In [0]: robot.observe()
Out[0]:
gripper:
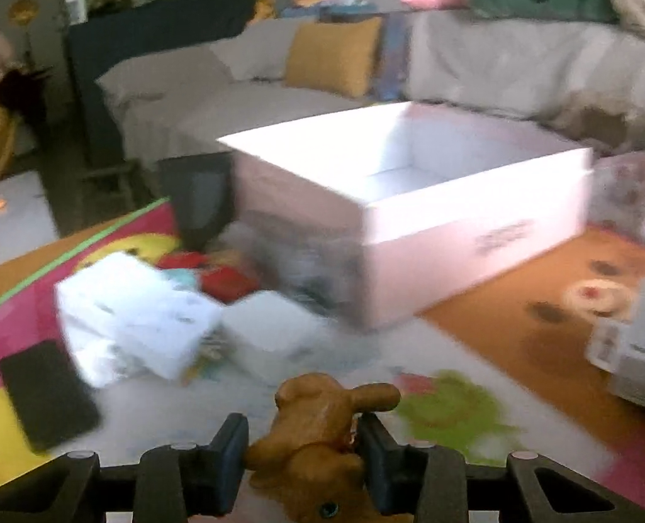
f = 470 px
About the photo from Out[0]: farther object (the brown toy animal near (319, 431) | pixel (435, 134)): Pixel (435, 134).
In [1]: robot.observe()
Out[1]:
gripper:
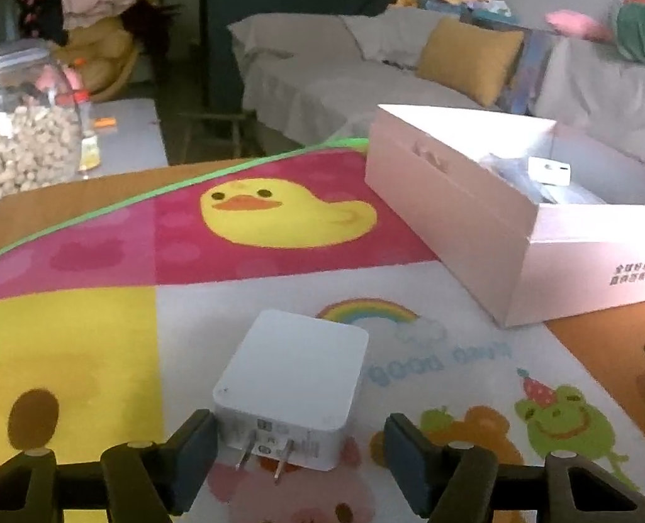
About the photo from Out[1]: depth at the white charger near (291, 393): 14.8 cm.
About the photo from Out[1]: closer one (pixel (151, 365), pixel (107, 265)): Pixel (151, 365).
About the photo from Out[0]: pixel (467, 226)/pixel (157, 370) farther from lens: Pixel (467, 226).
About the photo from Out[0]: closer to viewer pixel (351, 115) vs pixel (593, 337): Pixel (593, 337).
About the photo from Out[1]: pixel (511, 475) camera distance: 8.8 cm.
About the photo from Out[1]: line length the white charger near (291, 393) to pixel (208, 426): 3.3 cm.
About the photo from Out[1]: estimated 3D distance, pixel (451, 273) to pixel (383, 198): 10.2 cm.
